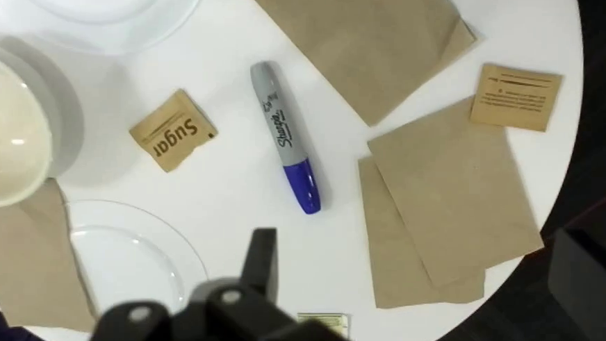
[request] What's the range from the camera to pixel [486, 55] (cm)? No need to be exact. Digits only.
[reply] 40
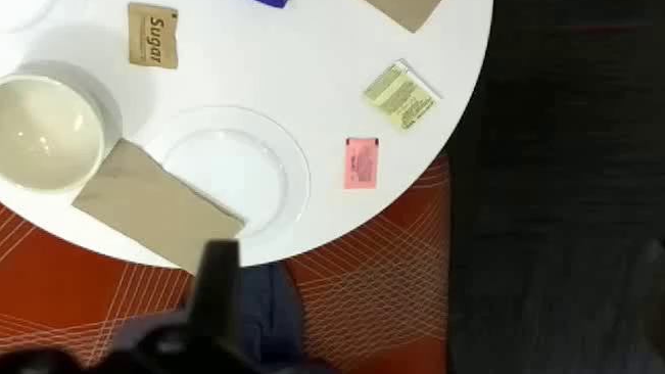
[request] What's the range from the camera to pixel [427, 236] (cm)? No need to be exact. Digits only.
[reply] 132
